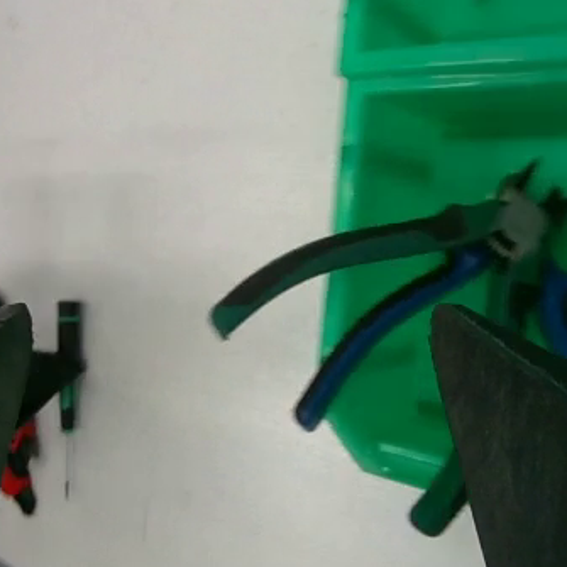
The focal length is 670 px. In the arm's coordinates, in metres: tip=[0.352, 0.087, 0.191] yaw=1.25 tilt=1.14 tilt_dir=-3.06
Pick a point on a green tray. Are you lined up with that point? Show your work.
Green tray: at (415, 19)
Where the gripper would land if it went straight down: (515, 314)
Error right in the image: about -0.020 m
Error up in the image: about 0.131 m
Image right, in the arm's axes = (cos(yaw), sin(yaw)) = (cos(1.25), sin(1.25)) = (0.315, 0.949)
Image up, in the arm's axes = (-sin(yaw), cos(yaw)) = (-0.949, 0.315)
Move = error right * image right + error up * image up = -0.020 * (0.315, 0.949) + 0.131 * (-0.949, 0.315) = (-0.131, 0.022) m
Target = tip + move = (0.352, 0.087) + (-0.131, 0.022) = (0.221, 0.109) m
Distance to move = sqrt((-0.131)^2 + 0.022^2) = 0.133 m
Lined up (within 0.02 m)? 0.133 >= 0.02, so no
